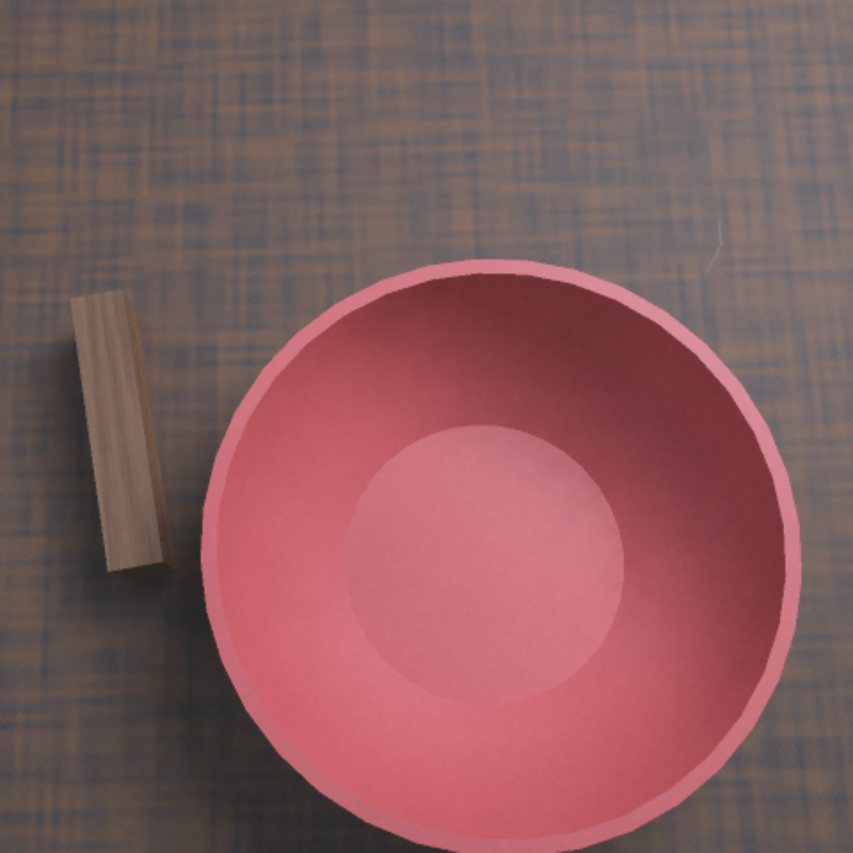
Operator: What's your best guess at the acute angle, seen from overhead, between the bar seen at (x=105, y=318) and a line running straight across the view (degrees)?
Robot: 79
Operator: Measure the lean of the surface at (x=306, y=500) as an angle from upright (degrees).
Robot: 46
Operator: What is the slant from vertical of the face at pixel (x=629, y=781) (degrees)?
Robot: 26
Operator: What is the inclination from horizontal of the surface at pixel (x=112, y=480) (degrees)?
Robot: 0
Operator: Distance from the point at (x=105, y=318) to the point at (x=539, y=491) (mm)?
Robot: 102
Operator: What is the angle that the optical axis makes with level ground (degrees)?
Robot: 77
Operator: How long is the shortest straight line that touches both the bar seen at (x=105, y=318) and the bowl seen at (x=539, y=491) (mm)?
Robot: 16
